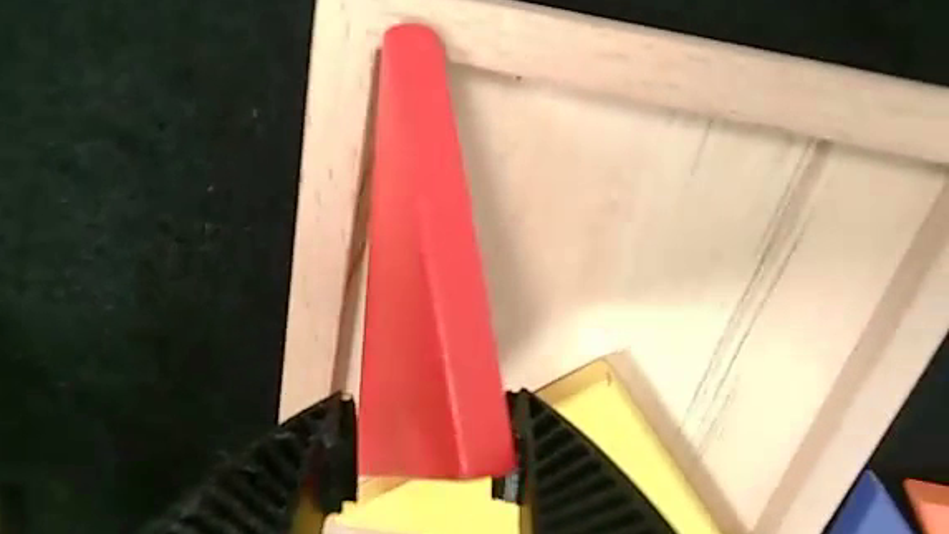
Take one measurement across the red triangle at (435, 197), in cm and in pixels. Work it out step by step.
Actual span ~ 7.2 cm
Edges: (435, 33), (435, 480)
Apparent span = 480 - 33 = 447 px
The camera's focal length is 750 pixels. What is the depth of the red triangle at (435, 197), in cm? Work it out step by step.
Depth = focal length * actual span / apparent span = 750 * 7.2 / 447 = 12.1 cm
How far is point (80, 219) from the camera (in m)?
0.145
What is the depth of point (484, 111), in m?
0.131
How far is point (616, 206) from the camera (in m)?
0.140
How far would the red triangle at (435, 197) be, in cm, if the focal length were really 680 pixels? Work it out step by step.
Depth = focal length * actual span / apparent span = 680 * 7.2 / 447 = 11.0 cm
